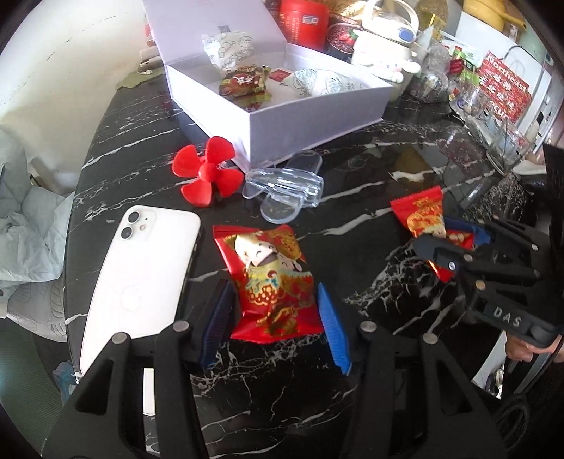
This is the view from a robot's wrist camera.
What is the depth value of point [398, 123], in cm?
It's about 26.4 cm away.
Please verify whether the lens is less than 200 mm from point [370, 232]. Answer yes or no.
yes
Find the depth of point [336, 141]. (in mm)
217 mm, roughly.
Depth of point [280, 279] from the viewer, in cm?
The camera is 10.1 cm from point [280, 279].
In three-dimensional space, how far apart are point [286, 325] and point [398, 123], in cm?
It comes to 31.9 cm.
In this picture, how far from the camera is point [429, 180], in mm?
202 mm from the camera.
